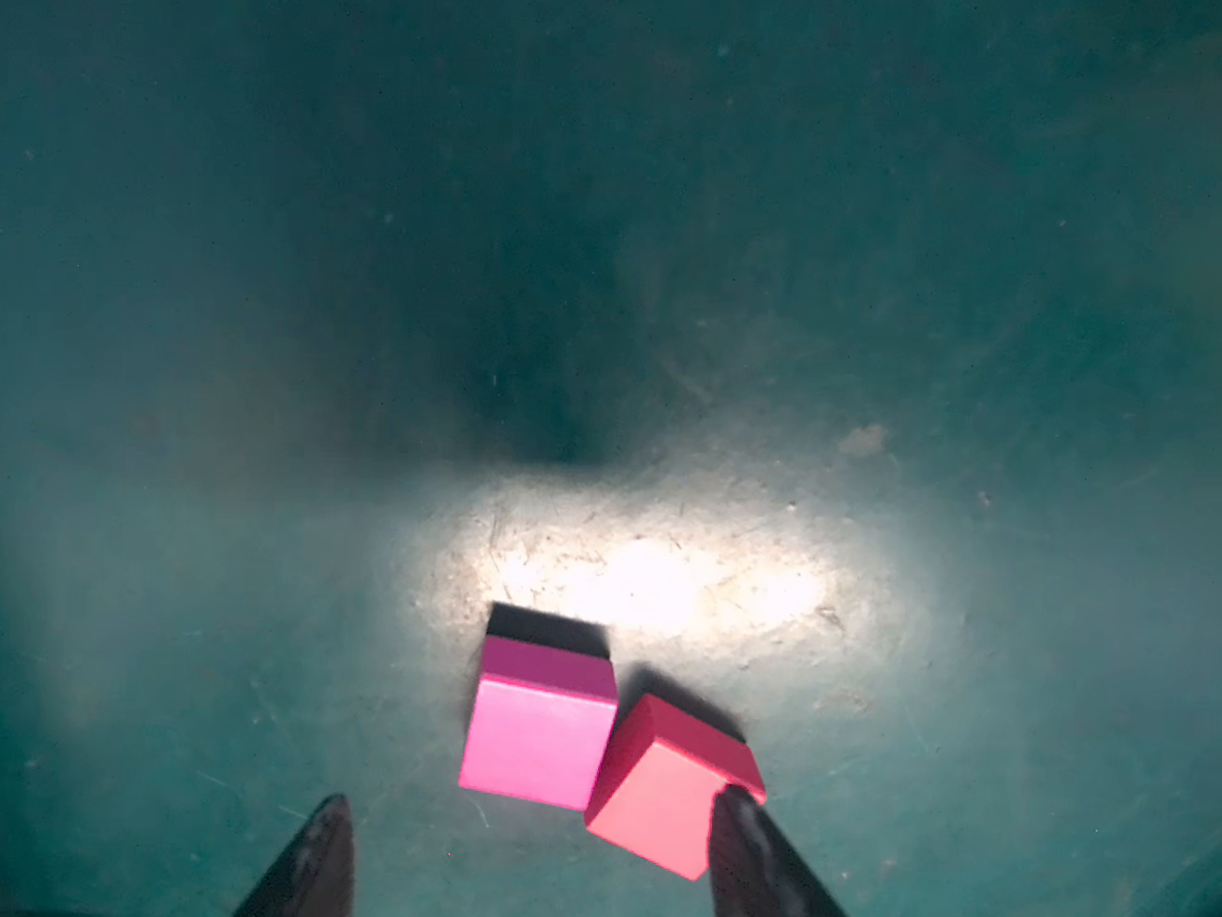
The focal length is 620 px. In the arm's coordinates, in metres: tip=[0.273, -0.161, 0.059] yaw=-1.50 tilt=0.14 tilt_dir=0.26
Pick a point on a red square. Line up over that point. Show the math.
Red square: pixel (664, 787)
Where the gripper would land: (531, 614)
Gap right in the picture ≈ 0.030 m
Gap up in the picture ≈ -0.034 m
Picture right, in the arm's axes = (cos(yaw), sin(yaw)) = (cos(-1.50), sin(-1.50)) = (0.071, -0.997)
Picture up, in the arm's axes = (-sin(yaw), cos(yaw)) = (0.997, 0.071)
Move = gap right · picture right + gap up · picture up = 0.030 · (0.071, -0.997) + (-0.034) · (0.997, 0.071) = (-0.032, -0.032) m
Goal = tip + move = (0.273, -0.161) + (-0.032, -0.032) = (0.241, -0.193) m
Distance to move = √((-0.032)² + (-0.032)²) = 0.045 m
Lined up to begin with (within 0.02 m)? 0.045 ≥ 0.02, so no
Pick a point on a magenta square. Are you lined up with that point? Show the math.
Magenta square: pixel (538, 732)
Where the gripper would land: (531, 614)
Gap right in the picture ≈ 0.002 m
Gap up in the picture ≈ -0.018 m
Picture right, in the arm's axes = (cos(yaw), sin(yaw)) = (cos(-1.50), sin(-1.50)) = (0.071, -0.997)
Picture up, in the arm's axes = (-sin(yaw), cos(yaw)) = (0.997, 0.071)
Move = gap right · picture right + gap up · picture up = 0.002 · (0.071, -0.997) + (-0.018) · (0.997, 0.071) = (-0.018, -0.003) m
Goal = tip + move = (0.273, -0.161) + (-0.018, -0.003) = (0.255, -0.164) m
Distance to move = √((-0.018)² + (-0.003)²) = 0.018 m
Lined up (within 0.02 m)? 0.018 < 0.02, so yes
